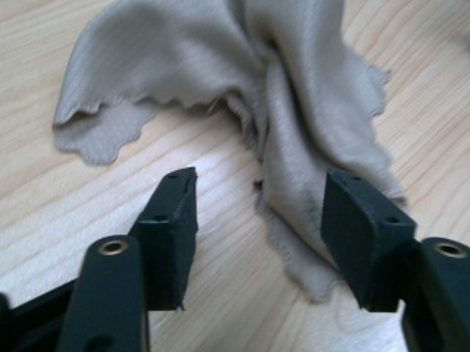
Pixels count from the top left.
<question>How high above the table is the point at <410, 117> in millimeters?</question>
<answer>Measured up from the table, the point at <410, 117> is at 0 millimeters.</answer>
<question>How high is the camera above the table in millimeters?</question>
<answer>The camera is 109 millimeters above the table.</answer>
